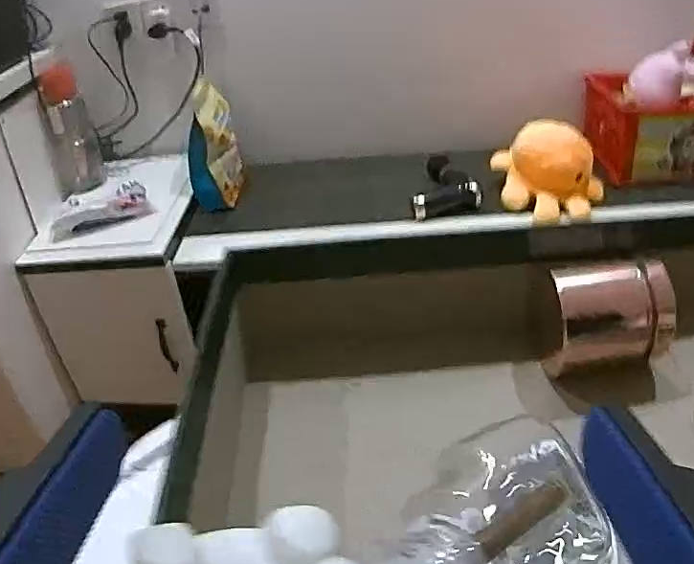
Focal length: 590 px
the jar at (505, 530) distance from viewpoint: 11.4 cm
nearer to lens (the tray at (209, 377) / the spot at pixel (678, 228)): the tray at (209, 377)
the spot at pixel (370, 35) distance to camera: 106.1 cm
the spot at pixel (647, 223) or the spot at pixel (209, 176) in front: the spot at pixel (647, 223)
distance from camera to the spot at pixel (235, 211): 104.7 cm
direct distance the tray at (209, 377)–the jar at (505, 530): 11.6 cm
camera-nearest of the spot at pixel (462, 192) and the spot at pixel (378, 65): the spot at pixel (462, 192)
